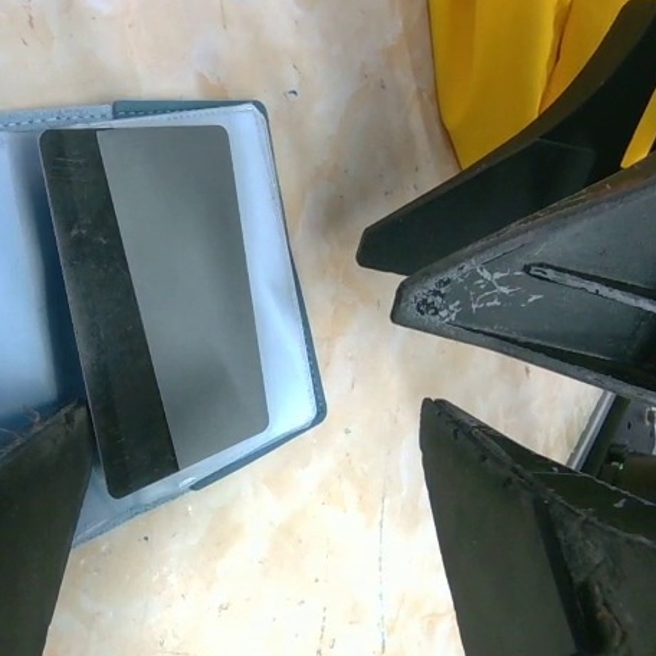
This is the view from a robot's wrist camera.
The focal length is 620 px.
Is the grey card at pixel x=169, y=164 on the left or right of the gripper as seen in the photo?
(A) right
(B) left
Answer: B
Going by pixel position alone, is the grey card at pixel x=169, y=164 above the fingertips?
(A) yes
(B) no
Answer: A
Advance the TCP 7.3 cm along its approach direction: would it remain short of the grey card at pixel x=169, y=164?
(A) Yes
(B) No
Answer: B
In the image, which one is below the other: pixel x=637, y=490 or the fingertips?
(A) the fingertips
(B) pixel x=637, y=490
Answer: B
